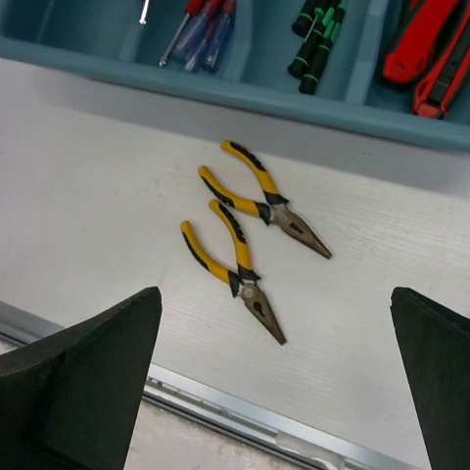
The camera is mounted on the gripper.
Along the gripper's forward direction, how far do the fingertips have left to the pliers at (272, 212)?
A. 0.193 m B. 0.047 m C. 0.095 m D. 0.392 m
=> A.
